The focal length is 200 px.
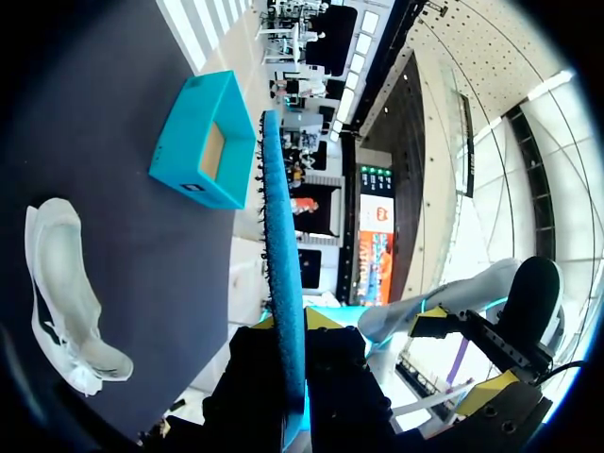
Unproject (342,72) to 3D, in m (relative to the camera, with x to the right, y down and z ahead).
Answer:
(1.287, -4.870, 4.586)

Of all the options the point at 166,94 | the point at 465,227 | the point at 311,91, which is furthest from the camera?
the point at 311,91

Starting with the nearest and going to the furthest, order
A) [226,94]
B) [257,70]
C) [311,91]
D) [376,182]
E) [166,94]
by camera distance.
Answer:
[166,94] → [226,94] → [257,70] → [311,91] → [376,182]

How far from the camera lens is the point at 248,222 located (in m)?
4.132

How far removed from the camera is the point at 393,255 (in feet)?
22.161

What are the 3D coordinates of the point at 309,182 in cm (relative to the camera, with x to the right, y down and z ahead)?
(36.3, -196.3, 790.8)

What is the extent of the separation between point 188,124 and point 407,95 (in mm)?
8233

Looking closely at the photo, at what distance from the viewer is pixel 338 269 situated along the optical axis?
7.525m

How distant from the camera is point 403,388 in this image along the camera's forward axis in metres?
2.241

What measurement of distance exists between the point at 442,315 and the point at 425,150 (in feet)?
22.376

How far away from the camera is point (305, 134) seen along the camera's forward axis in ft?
23.274

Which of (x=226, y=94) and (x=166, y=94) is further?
(x=226, y=94)

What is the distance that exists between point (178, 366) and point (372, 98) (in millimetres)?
9035

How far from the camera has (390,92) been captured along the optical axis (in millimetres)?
6200

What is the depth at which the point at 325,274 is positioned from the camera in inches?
301.20

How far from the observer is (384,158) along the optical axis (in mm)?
7253

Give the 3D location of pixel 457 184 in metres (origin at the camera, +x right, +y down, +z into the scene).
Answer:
(4.306, -1.281, 4.116)

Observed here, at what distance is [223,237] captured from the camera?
0.848 meters

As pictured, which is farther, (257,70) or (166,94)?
(257,70)

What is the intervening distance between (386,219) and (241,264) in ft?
18.066

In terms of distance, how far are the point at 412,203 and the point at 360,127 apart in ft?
13.534

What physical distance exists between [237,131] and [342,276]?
731.2 centimetres

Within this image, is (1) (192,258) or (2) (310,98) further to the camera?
(2) (310,98)
